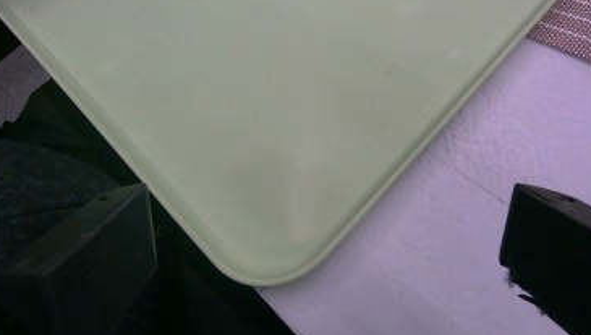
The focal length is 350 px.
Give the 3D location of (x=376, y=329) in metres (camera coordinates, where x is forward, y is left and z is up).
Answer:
(0.151, -0.035, -0.070)

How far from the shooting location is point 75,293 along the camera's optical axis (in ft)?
0.196

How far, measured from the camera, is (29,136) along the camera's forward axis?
1.093ft

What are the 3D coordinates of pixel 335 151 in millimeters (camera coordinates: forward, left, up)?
(188, -22, 9)

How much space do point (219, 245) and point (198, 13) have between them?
0.173m

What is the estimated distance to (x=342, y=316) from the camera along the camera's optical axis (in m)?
0.155

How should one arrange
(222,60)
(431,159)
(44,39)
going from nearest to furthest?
(431,159)
(222,60)
(44,39)

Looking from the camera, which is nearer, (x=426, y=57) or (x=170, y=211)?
(x=170, y=211)

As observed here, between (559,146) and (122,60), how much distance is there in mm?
271

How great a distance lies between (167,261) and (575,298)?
0.172 metres

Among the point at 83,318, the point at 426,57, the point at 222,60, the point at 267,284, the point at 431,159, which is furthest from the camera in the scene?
the point at 222,60

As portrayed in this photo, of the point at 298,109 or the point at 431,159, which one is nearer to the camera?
the point at 431,159

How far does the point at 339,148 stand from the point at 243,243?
0.231 ft

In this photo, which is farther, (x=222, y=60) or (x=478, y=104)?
(x=222, y=60)

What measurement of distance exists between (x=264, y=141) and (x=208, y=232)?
0.191 feet

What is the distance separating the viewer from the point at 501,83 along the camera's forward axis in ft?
0.623

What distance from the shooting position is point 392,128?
188 mm

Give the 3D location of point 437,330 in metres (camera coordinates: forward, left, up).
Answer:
(0.147, -0.060, -0.069)

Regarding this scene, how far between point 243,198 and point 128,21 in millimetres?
179

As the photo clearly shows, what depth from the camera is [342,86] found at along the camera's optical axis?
205 millimetres

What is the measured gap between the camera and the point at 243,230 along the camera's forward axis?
0.178 metres

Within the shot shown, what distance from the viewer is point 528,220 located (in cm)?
8.3

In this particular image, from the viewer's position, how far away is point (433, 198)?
170 millimetres
